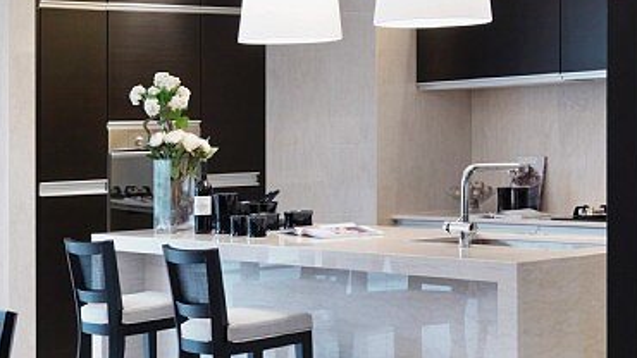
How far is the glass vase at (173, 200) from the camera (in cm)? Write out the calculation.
Edge pixels: (167, 159), (168, 233)
Real size ≈ 31.5 cm
Size in pixels = √((168 - 167)² + (233 - 159)²) = 74 px
Focal length ≈ 1410 px
Depth = focal length · real size / size in pixels = 1410 · 31.5 / 74 = 600.2 cm
